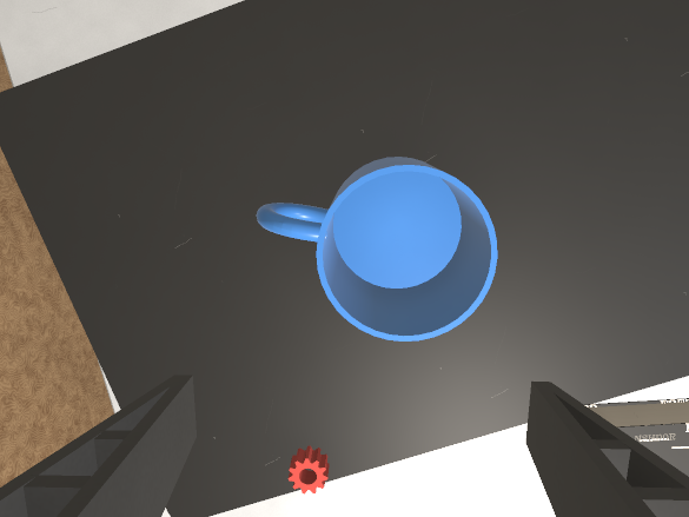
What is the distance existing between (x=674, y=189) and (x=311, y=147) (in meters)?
0.23

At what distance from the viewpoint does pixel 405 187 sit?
0.35m

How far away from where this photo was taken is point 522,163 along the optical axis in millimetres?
348

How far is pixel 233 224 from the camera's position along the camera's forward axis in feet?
1.19

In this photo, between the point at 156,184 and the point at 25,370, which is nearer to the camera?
the point at 156,184

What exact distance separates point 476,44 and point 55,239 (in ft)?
0.95

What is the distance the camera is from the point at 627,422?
14.10 inches

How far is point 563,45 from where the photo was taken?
1.091 feet

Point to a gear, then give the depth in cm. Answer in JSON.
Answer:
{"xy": [305, 475], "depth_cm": 39.3}

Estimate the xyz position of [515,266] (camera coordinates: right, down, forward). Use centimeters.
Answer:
(10.9, 0.5, 36.2)

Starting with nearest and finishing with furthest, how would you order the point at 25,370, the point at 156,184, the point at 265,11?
the point at 265,11
the point at 156,184
the point at 25,370

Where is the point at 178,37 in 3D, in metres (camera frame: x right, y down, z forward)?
(-0.099, -0.132, 0.340)

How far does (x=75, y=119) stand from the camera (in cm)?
35.3

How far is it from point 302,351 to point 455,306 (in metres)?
0.13

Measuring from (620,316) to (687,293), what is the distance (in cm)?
4.4

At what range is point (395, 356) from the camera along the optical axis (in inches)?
14.90

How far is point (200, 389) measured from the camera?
389 millimetres

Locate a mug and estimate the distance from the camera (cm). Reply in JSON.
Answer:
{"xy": [397, 247], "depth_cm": 35.8}

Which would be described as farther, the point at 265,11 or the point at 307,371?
the point at 307,371
